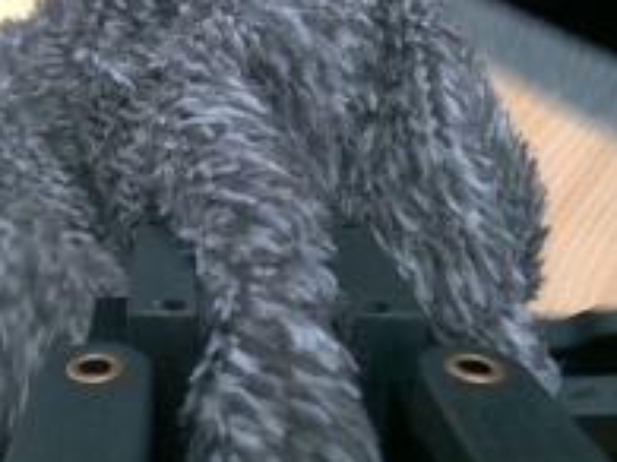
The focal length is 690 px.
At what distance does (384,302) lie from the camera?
8.8cm

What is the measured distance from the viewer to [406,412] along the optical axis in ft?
0.272

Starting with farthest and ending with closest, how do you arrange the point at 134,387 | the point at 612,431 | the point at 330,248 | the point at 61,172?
the point at 612,431 → the point at 61,172 → the point at 330,248 → the point at 134,387

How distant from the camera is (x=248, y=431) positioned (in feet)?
0.236

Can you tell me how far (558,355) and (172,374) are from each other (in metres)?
0.125

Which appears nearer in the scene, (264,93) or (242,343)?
(242,343)

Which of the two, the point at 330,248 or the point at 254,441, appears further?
the point at 330,248

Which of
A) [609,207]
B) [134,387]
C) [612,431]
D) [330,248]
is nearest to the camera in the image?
[134,387]

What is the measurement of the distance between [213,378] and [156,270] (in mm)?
19

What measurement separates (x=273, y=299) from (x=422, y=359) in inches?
0.72

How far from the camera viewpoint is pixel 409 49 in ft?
0.400

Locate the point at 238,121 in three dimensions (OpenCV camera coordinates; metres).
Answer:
(-0.011, -0.016, 0.102)

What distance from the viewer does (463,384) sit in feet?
0.248

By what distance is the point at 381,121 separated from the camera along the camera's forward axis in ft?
0.398

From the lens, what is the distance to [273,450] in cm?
7.1

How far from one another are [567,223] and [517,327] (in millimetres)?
245

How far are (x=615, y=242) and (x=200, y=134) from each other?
0.278 m

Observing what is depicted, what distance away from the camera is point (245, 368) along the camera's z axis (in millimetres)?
77

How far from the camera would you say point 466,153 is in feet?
0.377

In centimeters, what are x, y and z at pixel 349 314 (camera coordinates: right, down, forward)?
(0.5, 1.0, 8.6)

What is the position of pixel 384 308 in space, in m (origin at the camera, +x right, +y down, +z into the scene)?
(0.009, 0.010, 0.087)

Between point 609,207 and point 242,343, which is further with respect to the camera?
point 609,207

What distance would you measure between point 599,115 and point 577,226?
8.7 centimetres
